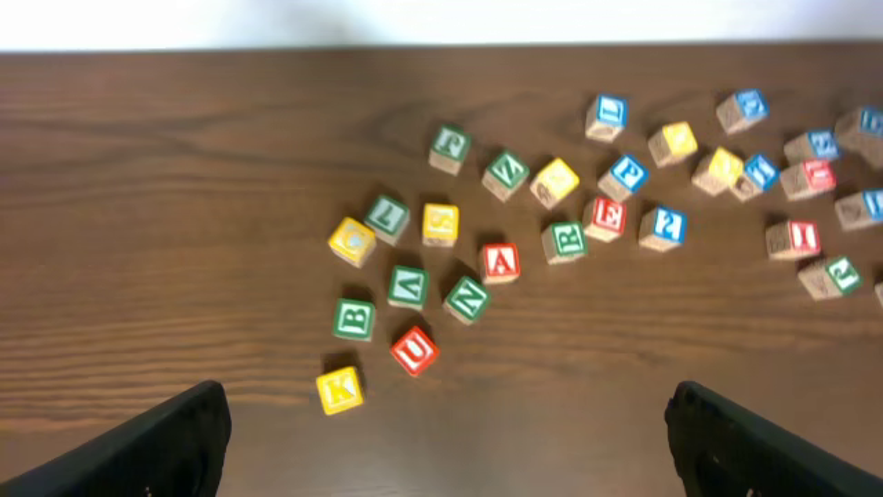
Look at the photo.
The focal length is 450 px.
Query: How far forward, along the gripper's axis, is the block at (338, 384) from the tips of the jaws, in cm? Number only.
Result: 20.0
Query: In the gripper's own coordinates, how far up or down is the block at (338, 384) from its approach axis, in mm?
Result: down by 180
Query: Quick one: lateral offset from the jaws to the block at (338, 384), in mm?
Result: left by 84
